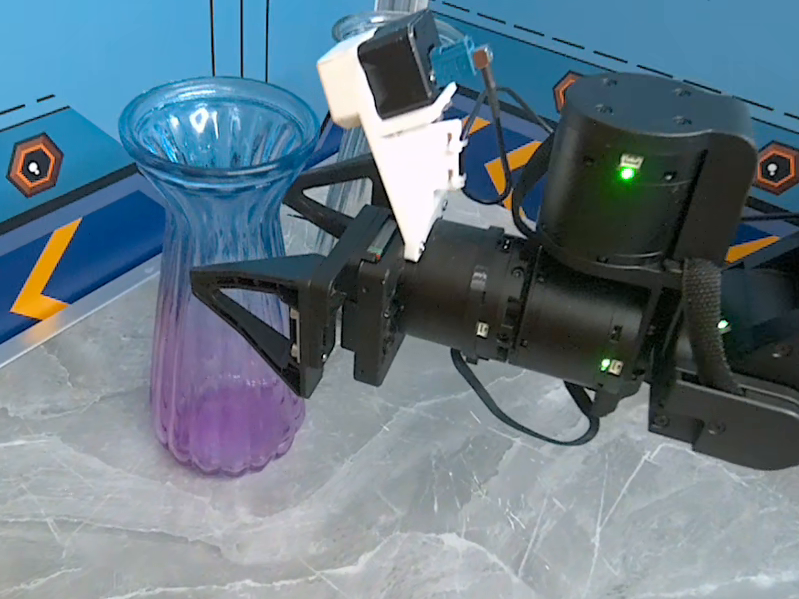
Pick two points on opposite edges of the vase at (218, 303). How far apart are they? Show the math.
Physical size ≈ 22.7 cm
Endpoints: (218, 77), (218, 474)
Apparent size = 474 - 77 = 397 px
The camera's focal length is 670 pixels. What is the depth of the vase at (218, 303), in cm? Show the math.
Distance from the camera = focal length × physical size / apparent size = 670 × 22.7 / 397 = 38.3 cm
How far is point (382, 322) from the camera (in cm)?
30.1
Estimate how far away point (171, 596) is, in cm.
39.1
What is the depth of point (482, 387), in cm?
50.6
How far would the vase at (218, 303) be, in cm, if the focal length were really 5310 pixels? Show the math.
Distance from the camera = focal length × physical size / apparent size = 5310 × 22.7 / 397 = 303.6 cm
